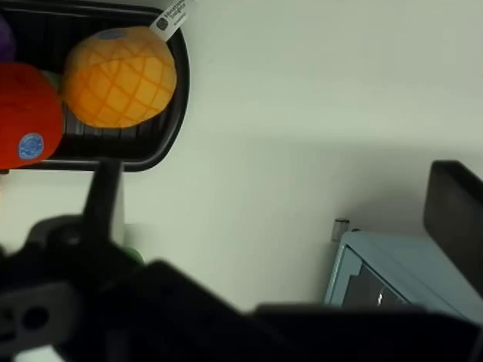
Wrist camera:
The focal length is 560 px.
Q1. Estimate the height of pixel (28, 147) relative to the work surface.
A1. Roughly 10.4cm.

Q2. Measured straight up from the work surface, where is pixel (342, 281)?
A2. Roughly 4.7cm.

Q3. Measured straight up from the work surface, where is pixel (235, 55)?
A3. Roughly 0.0cm.

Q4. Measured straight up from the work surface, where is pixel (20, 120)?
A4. Roughly 10.7cm.

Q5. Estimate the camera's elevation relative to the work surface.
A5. Roughly 50.9cm.

